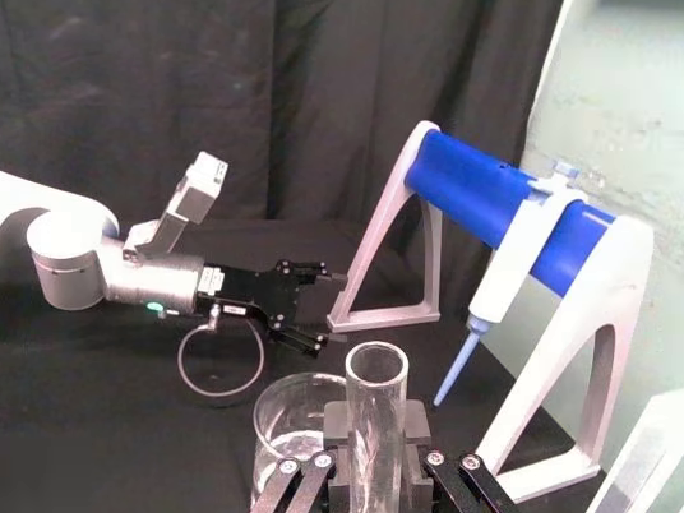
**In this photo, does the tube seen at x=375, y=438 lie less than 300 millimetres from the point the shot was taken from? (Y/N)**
Y

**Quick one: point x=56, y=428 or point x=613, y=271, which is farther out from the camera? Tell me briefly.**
Probably point x=56, y=428.

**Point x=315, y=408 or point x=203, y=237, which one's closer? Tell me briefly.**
Point x=315, y=408 sits closer.

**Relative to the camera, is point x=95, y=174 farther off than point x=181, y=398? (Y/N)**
Y

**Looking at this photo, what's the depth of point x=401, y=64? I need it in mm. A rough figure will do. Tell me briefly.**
Close to 876 millimetres.

